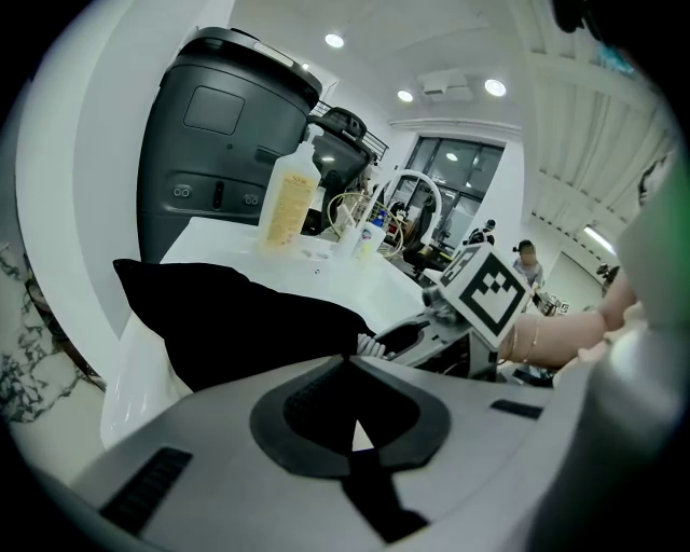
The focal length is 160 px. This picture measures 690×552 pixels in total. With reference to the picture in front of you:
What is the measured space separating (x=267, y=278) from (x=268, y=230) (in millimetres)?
118

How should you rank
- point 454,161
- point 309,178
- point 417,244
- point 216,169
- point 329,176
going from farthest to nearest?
point 454,161 > point 417,244 > point 329,176 > point 216,169 > point 309,178

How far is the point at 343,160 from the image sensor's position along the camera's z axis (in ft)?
3.072

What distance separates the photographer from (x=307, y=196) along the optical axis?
1.127ft

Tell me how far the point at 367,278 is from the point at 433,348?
50.2 cm

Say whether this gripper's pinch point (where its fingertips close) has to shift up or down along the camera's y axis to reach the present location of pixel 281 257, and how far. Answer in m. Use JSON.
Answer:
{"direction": "up", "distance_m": 0.103}

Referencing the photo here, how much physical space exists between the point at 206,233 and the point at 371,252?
0.481 metres

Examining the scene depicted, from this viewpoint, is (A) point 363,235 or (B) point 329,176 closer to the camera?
(A) point 363,235

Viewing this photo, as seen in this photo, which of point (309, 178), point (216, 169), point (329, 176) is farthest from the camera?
point (329, 176)

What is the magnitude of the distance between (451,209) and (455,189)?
2.480ft

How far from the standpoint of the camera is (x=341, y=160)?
932mm

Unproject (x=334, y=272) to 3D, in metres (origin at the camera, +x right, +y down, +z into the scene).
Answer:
(-0.031, -0.013, 0.526)

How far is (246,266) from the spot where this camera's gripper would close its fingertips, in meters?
0.331

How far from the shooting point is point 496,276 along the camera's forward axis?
0.110 metres

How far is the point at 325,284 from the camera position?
52.0 cm

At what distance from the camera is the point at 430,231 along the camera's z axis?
18.42 inches

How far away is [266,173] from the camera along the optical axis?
491 mm

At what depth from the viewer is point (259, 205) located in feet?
1.769

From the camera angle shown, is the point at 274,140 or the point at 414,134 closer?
the point at 274,140

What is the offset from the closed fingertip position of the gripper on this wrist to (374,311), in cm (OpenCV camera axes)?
(11.0, 8.2, 50.5)

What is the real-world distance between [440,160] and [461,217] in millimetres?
2511

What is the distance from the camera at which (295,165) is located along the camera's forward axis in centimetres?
29.0

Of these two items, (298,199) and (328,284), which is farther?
(328,284)

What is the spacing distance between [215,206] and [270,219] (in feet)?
0.965

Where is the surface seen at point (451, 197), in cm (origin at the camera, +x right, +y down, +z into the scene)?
(345.4, -253.4, 441.4)

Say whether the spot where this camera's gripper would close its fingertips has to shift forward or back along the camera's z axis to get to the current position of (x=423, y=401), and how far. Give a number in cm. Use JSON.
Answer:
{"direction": "back", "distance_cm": 5.5}

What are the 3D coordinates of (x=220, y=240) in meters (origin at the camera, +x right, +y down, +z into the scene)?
(-0.289, -0.082, 0.323)
